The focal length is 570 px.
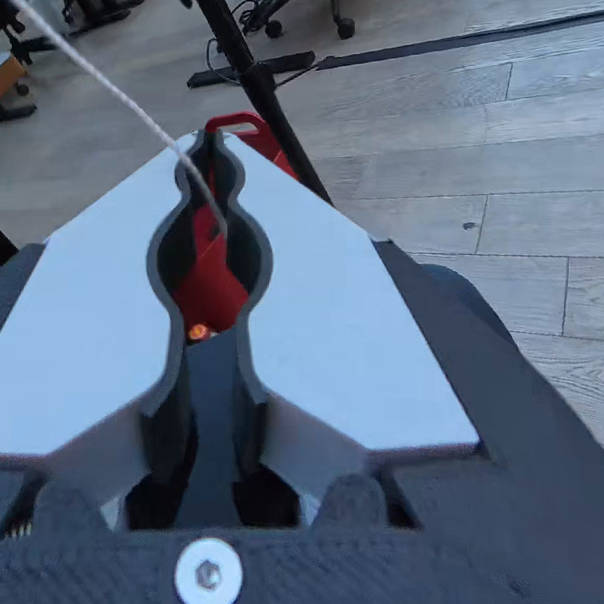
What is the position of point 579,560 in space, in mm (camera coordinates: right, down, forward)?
(25, 23, 66)

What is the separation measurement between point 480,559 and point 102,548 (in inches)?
1.40

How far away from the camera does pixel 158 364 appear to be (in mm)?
76

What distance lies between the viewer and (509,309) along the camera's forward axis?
106.5cm

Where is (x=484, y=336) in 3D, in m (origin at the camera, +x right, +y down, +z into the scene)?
(0.024, 0.003, 0.086)

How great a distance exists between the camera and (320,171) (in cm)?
149.6

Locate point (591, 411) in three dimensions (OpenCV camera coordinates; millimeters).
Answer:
(394, 130, 924)

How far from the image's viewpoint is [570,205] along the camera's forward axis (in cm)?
114.7

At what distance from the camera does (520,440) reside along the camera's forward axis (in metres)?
0.075

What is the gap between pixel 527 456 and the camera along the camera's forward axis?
7.3cm

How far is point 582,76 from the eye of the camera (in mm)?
1347

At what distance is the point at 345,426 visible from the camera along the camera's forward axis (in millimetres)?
73

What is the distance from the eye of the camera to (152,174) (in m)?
0.107
